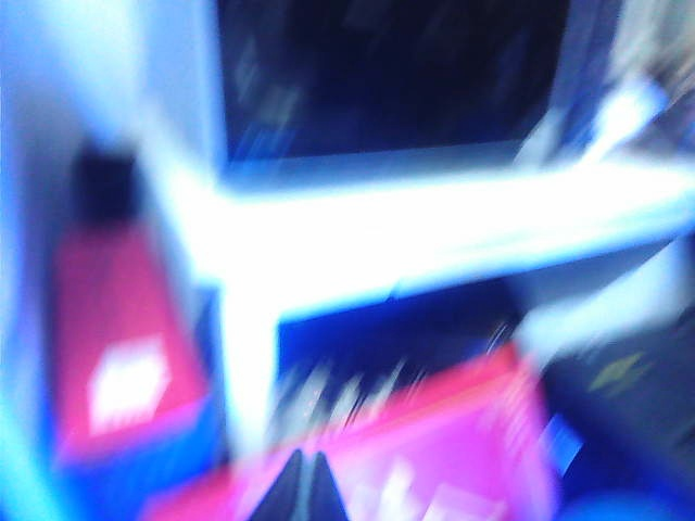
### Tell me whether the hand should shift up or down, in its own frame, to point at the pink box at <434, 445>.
Down.

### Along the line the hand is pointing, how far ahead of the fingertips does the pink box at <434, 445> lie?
About 284 millimetres.

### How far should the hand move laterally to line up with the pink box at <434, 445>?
85 millimetres to the right.

